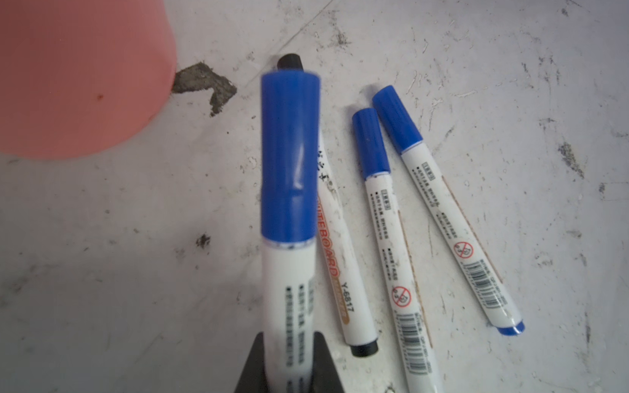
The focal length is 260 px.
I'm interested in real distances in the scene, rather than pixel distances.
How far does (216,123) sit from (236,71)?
30 mm

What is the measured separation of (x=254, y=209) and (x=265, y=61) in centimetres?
7.8

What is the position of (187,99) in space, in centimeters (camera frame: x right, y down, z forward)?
(-6.3, -4.4, 12.2)

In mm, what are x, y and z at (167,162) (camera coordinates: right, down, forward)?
(-67, -15, 112)

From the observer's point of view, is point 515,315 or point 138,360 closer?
point 138,360

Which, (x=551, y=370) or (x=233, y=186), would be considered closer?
(x=233, y=186)

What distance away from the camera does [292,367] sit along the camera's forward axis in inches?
2.55

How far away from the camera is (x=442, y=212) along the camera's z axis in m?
0.14

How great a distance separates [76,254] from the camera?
3.64 inches

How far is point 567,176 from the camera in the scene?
19.9cm

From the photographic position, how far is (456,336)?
5.50 inches

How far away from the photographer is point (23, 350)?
3.18 inches

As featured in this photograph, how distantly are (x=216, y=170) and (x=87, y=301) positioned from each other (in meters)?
0.07

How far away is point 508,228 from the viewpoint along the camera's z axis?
0.17m

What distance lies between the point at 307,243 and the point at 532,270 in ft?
0.57

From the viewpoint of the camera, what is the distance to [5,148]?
0.284ft

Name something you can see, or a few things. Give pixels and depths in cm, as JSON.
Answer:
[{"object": "pen", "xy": [288, 293], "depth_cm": 6.1}, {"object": "black cap", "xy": [290, 61], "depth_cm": 13.1}]

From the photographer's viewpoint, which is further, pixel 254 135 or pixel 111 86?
pixel 254 135
